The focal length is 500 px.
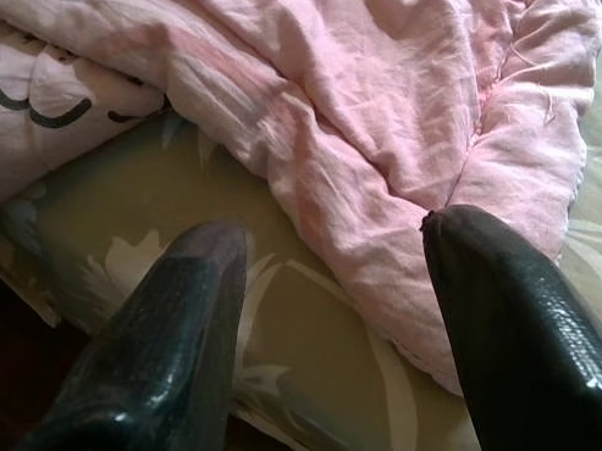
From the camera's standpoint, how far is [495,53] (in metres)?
0.230

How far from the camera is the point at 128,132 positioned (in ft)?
0.827

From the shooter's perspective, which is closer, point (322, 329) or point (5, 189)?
point (322, 329)

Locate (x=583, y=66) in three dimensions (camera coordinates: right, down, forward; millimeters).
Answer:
(137, -78, 225)

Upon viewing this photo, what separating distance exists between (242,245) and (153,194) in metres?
0.162

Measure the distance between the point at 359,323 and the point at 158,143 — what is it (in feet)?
0.444

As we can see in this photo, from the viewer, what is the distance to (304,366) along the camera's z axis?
0.216 m

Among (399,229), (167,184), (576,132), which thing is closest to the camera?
(399,229)

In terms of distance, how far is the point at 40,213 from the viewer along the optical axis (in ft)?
0.876

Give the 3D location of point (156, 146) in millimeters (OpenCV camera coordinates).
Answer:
(-73, -40, 248)

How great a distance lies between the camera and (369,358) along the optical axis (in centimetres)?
20.1

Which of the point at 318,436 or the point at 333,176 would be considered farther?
the point at 318,436

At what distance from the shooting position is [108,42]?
0.225 meters

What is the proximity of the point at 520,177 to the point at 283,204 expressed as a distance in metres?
0.101

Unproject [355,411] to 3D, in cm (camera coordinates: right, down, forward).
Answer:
(2.3, 7.9, 20.7)

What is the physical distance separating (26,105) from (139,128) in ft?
0.165

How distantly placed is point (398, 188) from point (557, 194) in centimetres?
6.9

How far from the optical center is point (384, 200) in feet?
0.638

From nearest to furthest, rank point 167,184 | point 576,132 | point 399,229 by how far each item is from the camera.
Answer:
point 399,229 < point 576,132 < point 167,184

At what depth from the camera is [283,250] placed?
0.218 m

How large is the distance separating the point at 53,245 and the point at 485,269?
260 mm

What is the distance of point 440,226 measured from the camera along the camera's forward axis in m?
0.094

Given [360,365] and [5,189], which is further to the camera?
[5,189]
